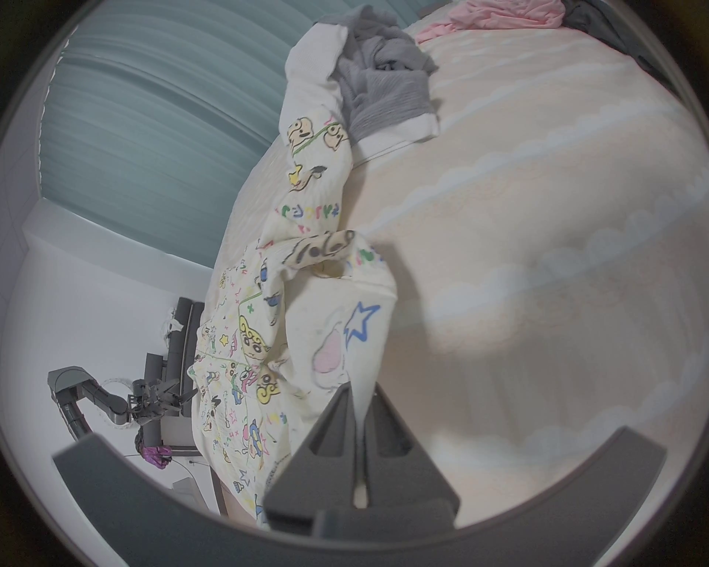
the spot at pixel <305, 366> range from camera	4.5 in
the spot at pixel <498, 170> or the spot at pixel <464, 436> nearer camera	the spot at pixel <464, 436>
shallower of the spot at pixel <241, 225> and the spot at pixel <483, 207>	the spot at pixel <483, 207>
farther from lens, the spot at pixel <411, 298> or the spot at pixel <505, 401>	the spot at pixel <411, 298>
the spot at pixel <241, 225> to the spot at pixel <305, 366> straight line	24.6 in
real distance the spot at pixel <498, 170> to the spot at pixel <483, 207>	1.2 in
